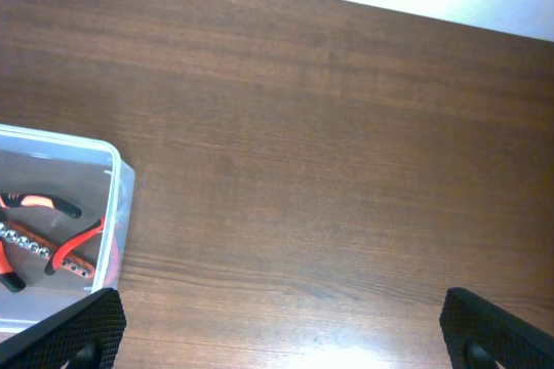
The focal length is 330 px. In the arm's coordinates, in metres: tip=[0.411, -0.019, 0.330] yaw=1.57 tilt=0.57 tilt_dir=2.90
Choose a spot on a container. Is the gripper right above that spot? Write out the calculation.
Container: at (25, 160)
Going straight down, the gripper lands at: (238, 243)
Offset right in the image ≈ -0.263 m
Offset up in the image ≈ 0.099 m
Image right, in the arm's axes = (cos(yaw), sin(yaw)) = (cos(1.57), sin(1.57)) = (0.001, 1.000)
Image up, in the arm's axes = (-sin(yaw), cos(yaw)) = (-1.000, 0.001)
Move = offset right × image right + offset up × image up = -0.263 × (0.001, 1.000) + 0.099 × (-1.000, 0.001) = (-0.099, -0.263) m
New position = tip + move = (0.411, -0.019) + (-0.099, -0.263) = (0.312, -0.282) m
Length of the move = √((-0.099)² + (-0.263)²) = 0.281 m
Lined up (within 0.02 m)? 0.281 ≥ 0.02, so no
